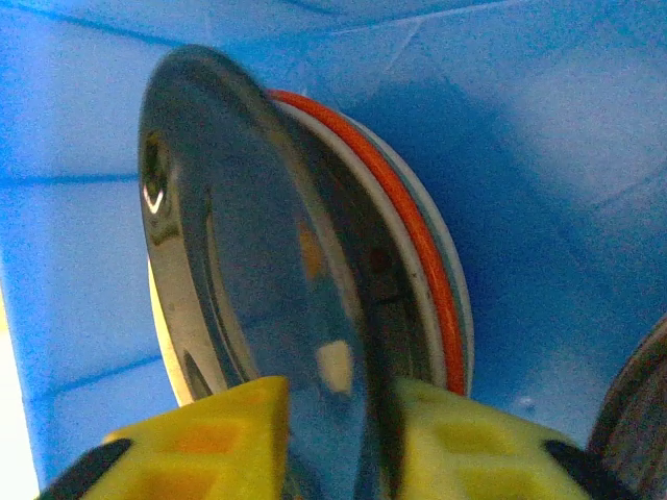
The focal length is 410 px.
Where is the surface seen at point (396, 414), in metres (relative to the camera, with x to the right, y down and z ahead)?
(0.012, 0.030, 0.076)

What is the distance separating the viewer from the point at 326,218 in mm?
86

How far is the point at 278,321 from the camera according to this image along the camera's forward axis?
0.117 metres

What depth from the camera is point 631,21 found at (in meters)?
0.085

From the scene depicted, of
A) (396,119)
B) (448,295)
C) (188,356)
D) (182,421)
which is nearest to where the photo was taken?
(182,421)

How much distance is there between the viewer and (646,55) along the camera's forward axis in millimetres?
85

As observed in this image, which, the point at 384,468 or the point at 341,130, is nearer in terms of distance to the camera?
the point at 384,468

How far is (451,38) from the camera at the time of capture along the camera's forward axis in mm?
113

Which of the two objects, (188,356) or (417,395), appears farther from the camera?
(188,356)

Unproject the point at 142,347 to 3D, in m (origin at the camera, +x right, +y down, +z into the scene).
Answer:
(-0.095, 0.049, 0.204)

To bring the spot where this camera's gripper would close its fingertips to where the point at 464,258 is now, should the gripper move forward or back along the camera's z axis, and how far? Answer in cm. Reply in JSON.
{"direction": "forward", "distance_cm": 2.7}

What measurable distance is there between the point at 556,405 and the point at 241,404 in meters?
0.085

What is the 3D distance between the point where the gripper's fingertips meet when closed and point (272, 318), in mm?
35

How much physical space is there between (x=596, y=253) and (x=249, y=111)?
8.8 centimetres

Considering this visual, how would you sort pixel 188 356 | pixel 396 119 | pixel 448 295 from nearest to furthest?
pixel 448 295 → pixel 396 119 → pixel 188 356

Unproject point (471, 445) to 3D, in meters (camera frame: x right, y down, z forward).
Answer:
(0.025, 0.034, 0.071)

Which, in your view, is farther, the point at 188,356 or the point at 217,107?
the point at 188,356

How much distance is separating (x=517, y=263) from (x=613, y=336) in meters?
0.028

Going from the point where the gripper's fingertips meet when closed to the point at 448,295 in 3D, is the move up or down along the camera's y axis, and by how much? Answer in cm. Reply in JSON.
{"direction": "up", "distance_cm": 2.3}

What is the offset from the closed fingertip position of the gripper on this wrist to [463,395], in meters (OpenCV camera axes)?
(0.029, 0.000, -0.001)

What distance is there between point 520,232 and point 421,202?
0.095 ft

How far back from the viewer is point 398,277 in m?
0.095

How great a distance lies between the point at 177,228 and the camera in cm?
14.8

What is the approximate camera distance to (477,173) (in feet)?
0.373

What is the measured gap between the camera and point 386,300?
0.100 metres

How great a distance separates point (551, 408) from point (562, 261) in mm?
41

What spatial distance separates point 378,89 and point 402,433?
10.4 cm
